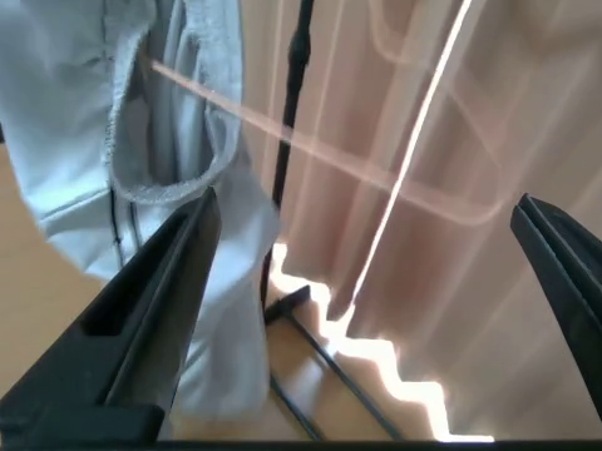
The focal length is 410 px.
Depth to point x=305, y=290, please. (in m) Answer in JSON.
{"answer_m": 1.21}
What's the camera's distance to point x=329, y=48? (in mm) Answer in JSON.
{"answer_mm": 759}
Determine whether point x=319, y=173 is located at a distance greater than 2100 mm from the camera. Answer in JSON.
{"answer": false}
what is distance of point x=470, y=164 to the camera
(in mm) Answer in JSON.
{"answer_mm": 664}
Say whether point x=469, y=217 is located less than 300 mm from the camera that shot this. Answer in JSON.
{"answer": false}
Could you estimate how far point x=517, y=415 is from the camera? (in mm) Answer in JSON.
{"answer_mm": 882}
